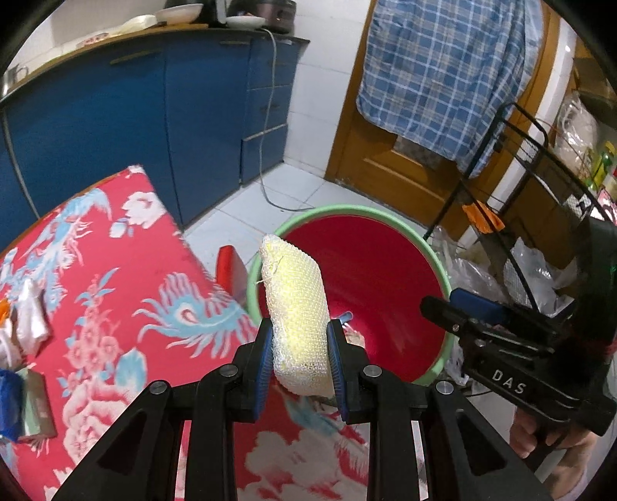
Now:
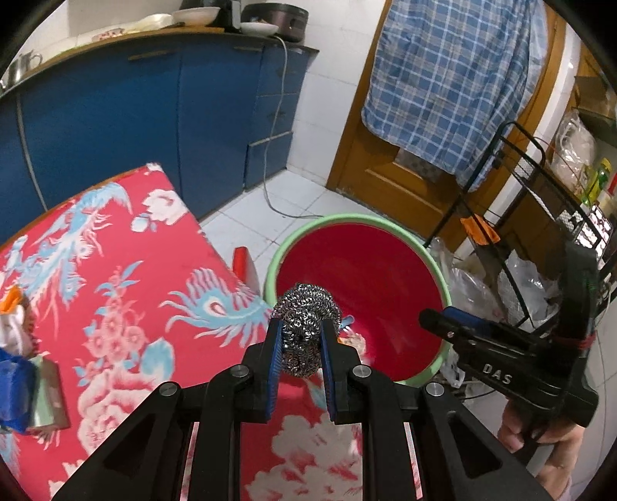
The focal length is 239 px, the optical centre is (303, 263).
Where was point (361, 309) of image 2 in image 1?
[360, 304]
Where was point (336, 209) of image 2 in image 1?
[333, 200]
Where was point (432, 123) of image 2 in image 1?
[429, 109]
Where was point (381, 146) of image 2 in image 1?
[379, 134]
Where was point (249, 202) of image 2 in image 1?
[246, 197]
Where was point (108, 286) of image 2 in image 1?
[86, 296]
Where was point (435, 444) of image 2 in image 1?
on the gripper
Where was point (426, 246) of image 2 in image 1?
[428, 235]
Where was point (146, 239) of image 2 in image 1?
[123, 245]
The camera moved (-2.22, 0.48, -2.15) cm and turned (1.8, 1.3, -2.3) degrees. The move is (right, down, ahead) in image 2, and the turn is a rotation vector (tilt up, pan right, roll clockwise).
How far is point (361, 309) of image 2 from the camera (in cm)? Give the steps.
In image 1: (360, 304)
Lens distortion: small
With the camera's turn undone = (360, 304) rotated by (-1.8, -1.3, 2.3) degrees = (353, 314)
Parallax in x = 353 - 361 = -8 px, too small to triangulate
Estimated depth ≈ 46.7 cm
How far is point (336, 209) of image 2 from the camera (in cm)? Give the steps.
In image 1: (333, 200)
Lens distortion: small
With the camera's turn undone = (333, 200) rotated by (-1.8, -1.3, 2.3) degrees = (330, 209)
Parallax in x = 330 - 336 = -6 px, too small to triangulate
Estimated depth ≈ 125.6 cm
